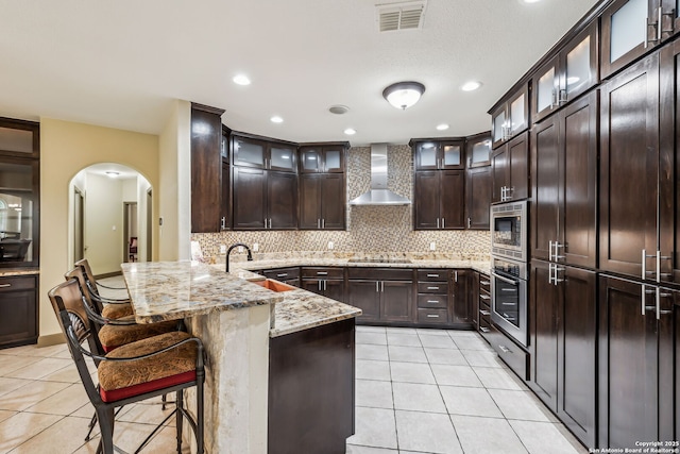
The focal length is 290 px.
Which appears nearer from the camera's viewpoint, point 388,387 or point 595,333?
point 595,333

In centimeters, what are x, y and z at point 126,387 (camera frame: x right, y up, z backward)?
(-90, -67, -120)

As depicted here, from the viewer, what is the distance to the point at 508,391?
2531mm

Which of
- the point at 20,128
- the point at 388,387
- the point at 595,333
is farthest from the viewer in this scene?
the point at 20,128

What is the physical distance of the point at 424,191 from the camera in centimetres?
450

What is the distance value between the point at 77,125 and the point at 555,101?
17.3 feet

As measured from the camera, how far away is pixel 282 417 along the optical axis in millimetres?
1407

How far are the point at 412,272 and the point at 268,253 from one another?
7.65ft

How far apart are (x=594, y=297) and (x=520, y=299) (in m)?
0.89

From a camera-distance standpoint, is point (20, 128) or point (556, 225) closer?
point (556, 225)

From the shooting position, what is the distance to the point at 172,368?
4.18 ft

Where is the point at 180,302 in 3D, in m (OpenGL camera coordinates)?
(-0.68, -0.32, -1.22)

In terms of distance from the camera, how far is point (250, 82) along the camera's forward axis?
2693 millimetres

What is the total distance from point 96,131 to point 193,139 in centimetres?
179

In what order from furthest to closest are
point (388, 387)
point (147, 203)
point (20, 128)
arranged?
point (147, 203), point (20, 128), point (388, 387)

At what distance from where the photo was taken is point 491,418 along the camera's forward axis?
2.17 metres

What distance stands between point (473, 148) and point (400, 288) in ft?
7.73

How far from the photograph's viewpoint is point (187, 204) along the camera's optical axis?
312 centimetres

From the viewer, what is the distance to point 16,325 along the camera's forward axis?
11.3ft

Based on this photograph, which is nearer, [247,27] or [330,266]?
[247,27]

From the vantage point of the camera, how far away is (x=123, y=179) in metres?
8.16

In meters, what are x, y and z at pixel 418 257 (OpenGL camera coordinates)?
(1.29, -0.51, -4.71)

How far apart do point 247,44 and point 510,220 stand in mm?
2737
